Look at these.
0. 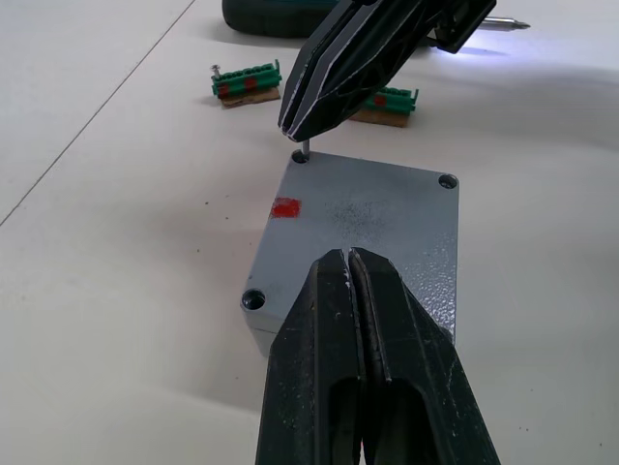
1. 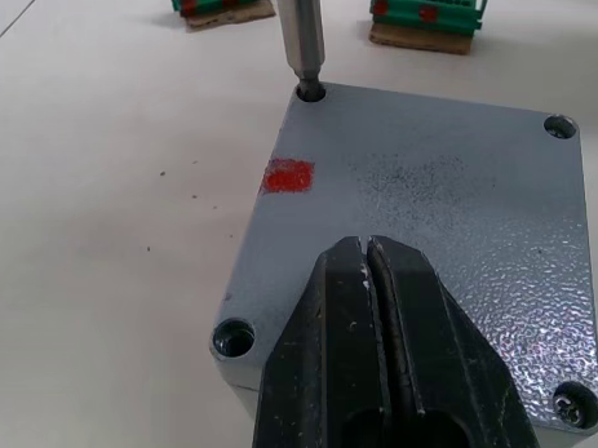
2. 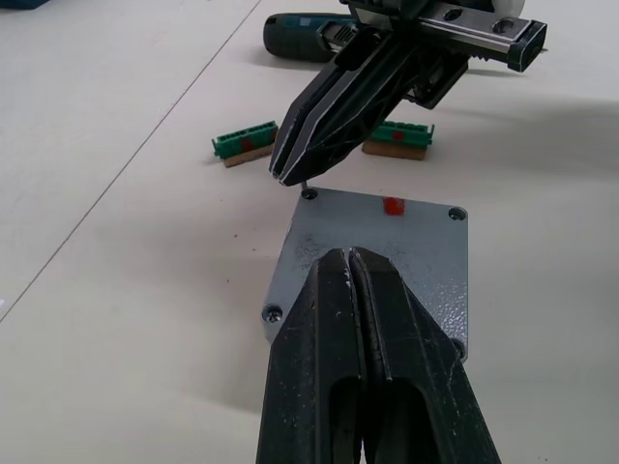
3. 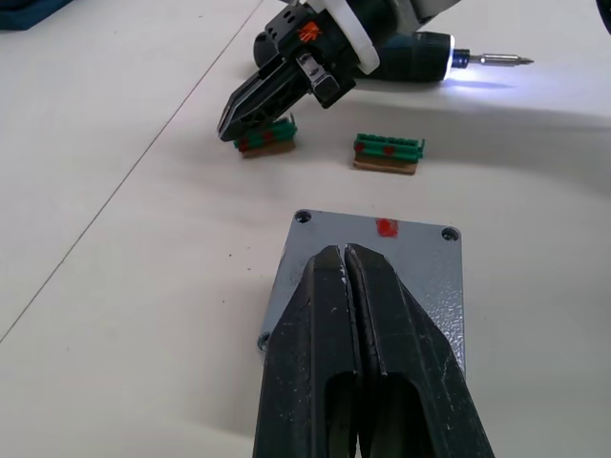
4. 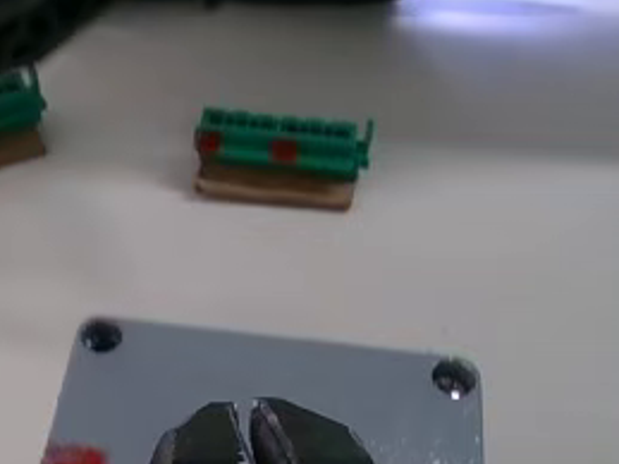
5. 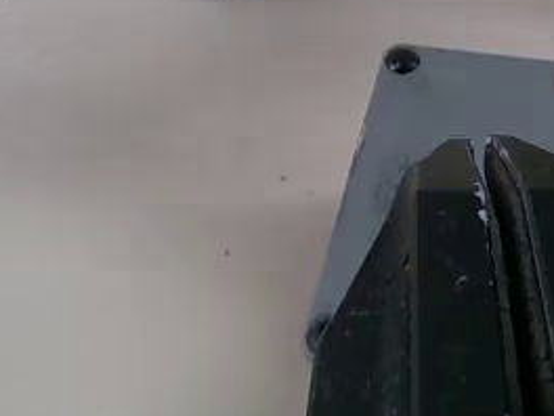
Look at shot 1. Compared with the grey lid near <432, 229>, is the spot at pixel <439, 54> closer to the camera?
No.
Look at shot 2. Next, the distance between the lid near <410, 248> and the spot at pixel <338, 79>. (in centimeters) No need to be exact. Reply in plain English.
~7 cm
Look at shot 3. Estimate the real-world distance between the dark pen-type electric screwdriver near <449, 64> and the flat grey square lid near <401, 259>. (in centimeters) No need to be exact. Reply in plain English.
Just about 22 cm.
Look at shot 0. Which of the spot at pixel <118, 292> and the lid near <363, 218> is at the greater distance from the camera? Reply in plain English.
The spot at pixel <118, 292> sits farther back.
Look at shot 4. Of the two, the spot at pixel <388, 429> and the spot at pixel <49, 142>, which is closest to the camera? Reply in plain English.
It looks like the spot at pixel <388, 429> is nearer.
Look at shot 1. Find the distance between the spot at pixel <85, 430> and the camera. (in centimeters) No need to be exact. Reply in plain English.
Maybe 12 cm.
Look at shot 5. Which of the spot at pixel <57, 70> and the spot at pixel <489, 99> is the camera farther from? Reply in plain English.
the spot at pixel <57, 70>
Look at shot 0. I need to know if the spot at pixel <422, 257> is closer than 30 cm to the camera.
Yes.
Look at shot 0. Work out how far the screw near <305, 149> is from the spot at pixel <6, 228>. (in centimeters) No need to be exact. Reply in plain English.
I'd say 17 cm.
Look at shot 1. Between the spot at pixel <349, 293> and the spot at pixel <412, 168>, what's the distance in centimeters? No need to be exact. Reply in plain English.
Just about 5 cm.
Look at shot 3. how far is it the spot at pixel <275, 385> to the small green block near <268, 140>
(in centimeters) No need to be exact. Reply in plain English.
Roughly 22 cm in a straight line.
